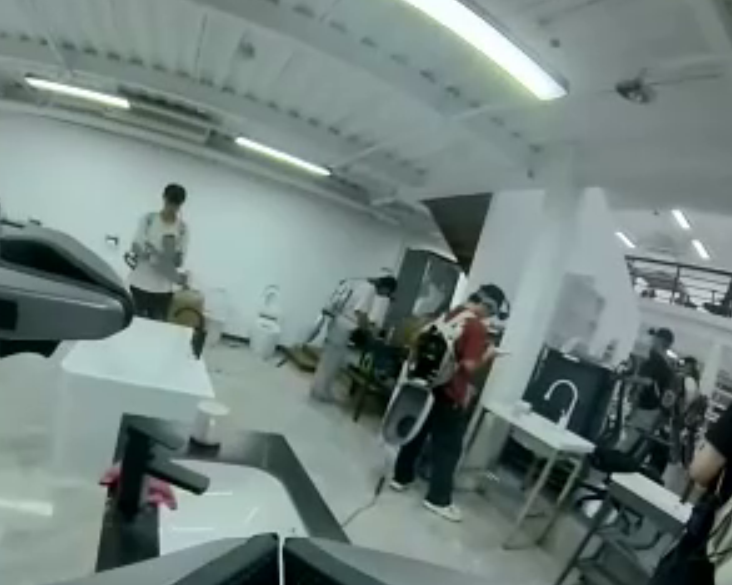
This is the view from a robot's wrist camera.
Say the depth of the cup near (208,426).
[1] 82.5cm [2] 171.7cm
[1] 82.5cm
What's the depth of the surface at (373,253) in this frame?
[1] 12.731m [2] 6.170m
[2] 6.170m
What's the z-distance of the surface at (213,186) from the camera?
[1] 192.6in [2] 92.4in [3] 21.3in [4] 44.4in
[1] 192.6in
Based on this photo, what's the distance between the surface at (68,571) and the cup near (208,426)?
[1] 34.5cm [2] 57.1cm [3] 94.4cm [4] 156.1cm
[3] 94.4cm
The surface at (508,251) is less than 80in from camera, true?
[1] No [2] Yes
[1] No
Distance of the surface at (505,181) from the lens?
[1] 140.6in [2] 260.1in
[1] 140.6in
